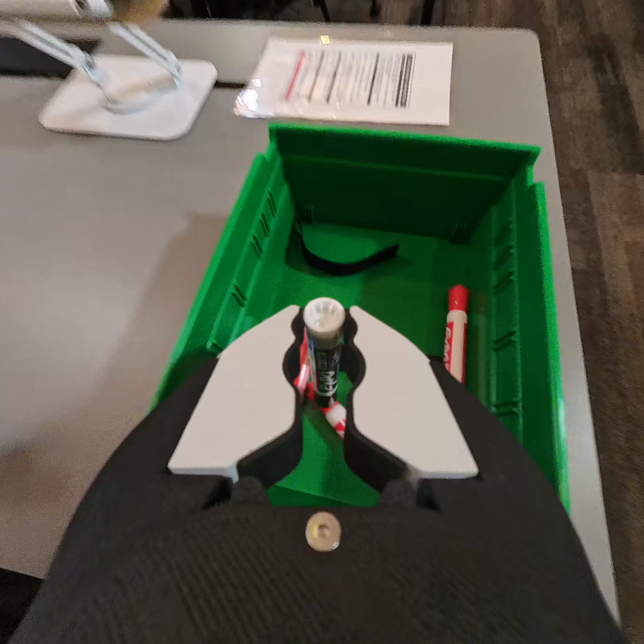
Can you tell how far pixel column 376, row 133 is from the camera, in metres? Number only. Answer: 0.238
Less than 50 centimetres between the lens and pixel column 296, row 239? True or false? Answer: true
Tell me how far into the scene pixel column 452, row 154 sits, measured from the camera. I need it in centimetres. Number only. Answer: 23.6
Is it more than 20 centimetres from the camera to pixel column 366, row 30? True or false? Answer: true
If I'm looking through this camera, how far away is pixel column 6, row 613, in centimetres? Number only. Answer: 25.3
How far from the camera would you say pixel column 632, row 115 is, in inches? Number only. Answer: 52.4
